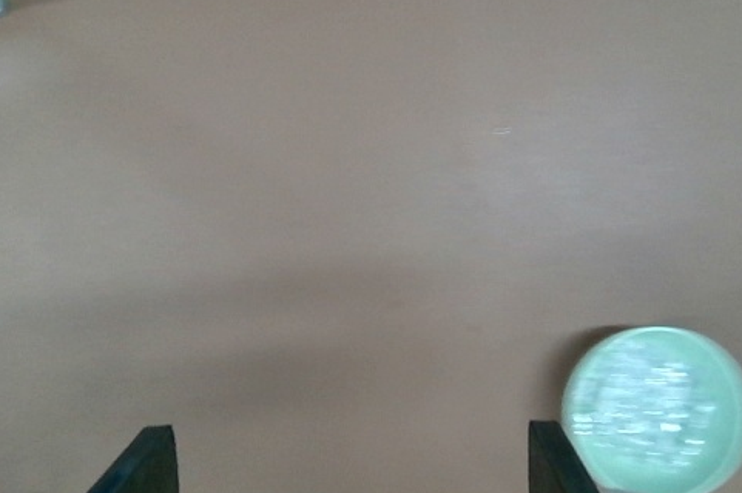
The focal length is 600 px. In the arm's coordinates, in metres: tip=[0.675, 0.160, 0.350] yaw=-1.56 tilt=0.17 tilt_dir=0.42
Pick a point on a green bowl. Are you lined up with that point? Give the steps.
Green bowl: pixel (657, 399)
Going straight down, the gripper lands at: (405, 303)
Offset right in the picture ≈ 0.203 m
Offset up in the picture ≈ -0.078 m
Picture right, in the arm's axes = (cos(yaw), sin(yaw)) = (cos(-1.56), sin(-1.56)) = (0.011, -1.000)
Picture up, in the arm's axes = (-sin(yaw), cos(yaw)) = (1.000, 0.011)
Move = offset right * picture right + offset up * picture up = 0.203 * (0.011, -1.000) + (-0.078) * (1.000, 0.011) = (-0.076, -0.204) m
Goal = tip + move = (0.675, 0.160) + (-0.076, -0.204) = (0.599, -0.044) m
Distance to move = sqrt((-0.076)^2 + (-0.204)^2) = 0.218 m
Lined up (within 0.02 m)? 0.218 >= 0.02, so no
